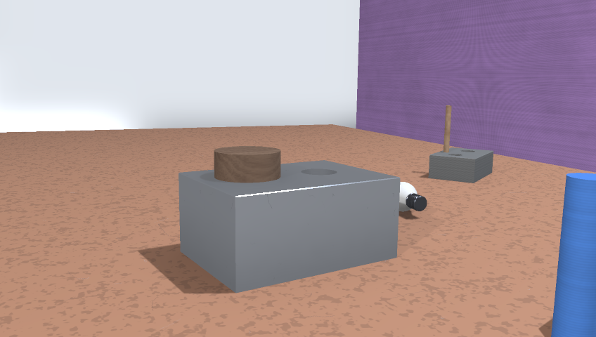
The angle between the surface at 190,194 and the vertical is 0 degrees.
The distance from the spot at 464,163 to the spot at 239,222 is 35.8 cm.
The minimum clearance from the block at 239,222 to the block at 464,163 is 23.3 cm.
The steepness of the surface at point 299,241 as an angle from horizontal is 90 degrees.
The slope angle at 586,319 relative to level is 90 degrees.
